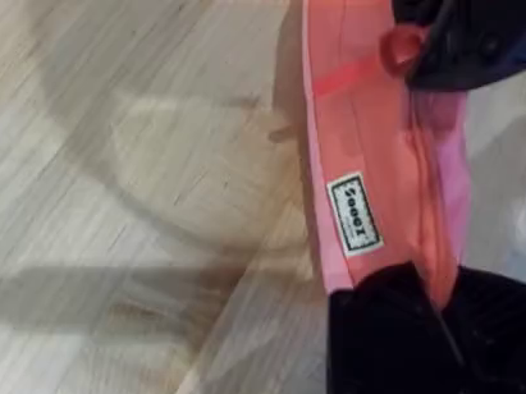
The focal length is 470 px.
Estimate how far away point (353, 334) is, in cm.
14.4
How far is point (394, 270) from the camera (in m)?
0.174
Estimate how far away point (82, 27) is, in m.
0.237
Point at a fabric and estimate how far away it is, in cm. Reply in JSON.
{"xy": [380, 192], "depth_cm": 19.3}
